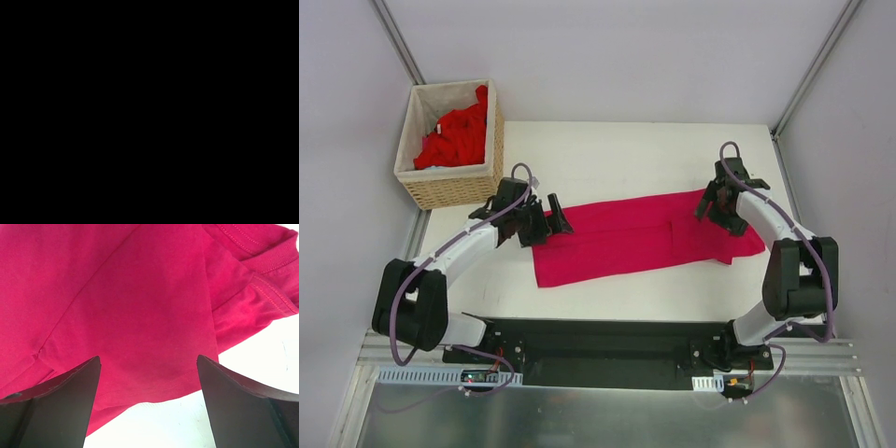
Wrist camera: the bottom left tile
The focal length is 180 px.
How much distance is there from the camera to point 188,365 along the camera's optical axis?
0.207 meters

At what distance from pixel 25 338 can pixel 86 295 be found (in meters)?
0.089

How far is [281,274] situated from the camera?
16.0 cm

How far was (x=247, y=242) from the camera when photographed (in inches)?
6.20

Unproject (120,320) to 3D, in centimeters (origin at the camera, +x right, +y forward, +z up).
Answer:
(-3.0, 19.1, 1.8)

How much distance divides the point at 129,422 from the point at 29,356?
17.4 cm

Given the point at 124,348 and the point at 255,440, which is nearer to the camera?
the point at 255,440

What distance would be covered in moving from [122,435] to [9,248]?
0.943 ft

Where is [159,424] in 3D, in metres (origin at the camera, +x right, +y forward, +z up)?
(0.015, 0.294, -0.139)

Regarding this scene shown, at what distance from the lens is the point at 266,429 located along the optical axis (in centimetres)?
6.4

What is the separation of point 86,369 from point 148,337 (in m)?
0.089

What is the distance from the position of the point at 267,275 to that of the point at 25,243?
21.7 centimetres

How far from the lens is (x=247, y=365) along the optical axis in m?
0.230

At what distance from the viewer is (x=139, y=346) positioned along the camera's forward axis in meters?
0.203

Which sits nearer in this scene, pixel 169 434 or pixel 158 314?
pixel 158 314

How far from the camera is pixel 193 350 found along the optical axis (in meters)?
0.194

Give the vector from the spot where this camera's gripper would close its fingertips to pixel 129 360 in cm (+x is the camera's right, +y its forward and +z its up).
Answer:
(-2.2, 6.0, -0.9)

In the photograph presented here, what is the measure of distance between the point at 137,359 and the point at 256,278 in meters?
0.142

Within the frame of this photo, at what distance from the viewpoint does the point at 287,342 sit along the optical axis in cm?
22.0

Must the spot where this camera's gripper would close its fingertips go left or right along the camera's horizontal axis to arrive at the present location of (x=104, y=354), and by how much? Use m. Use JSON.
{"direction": "left", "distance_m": 0.049}

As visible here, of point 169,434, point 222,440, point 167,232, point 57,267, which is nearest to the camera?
point 222,440

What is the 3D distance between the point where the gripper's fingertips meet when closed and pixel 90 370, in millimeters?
45

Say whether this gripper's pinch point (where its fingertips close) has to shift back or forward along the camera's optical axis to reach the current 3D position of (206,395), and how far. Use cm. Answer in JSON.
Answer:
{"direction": "back", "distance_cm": 2.2}

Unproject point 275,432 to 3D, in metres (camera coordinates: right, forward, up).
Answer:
(0.043, 0.062, -0.032)

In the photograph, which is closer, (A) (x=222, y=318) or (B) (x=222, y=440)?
(B) (x=222, y=440)

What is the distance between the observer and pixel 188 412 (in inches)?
11.22

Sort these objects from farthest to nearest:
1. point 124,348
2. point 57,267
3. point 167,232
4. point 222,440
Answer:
point 124,348, point 57,267, point 167,232, point 222,440
